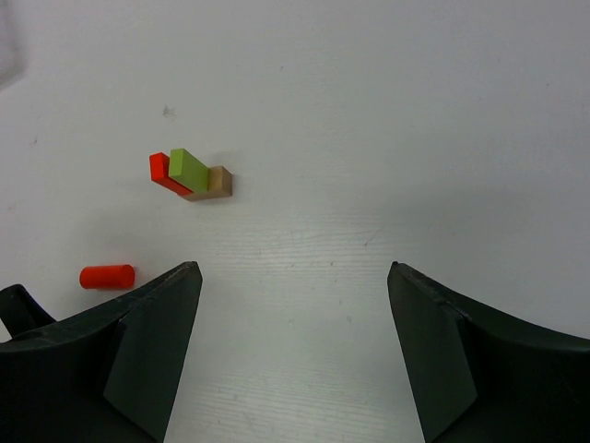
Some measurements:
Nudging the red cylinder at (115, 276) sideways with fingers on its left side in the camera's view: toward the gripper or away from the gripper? Toward the gripper
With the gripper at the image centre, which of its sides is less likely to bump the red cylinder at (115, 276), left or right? Right
